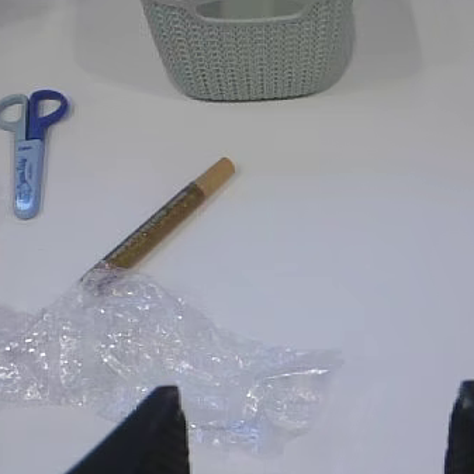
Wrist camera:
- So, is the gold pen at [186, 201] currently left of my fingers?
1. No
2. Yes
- 2
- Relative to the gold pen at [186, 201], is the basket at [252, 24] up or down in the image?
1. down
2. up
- 2
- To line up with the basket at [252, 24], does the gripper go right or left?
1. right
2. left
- 2
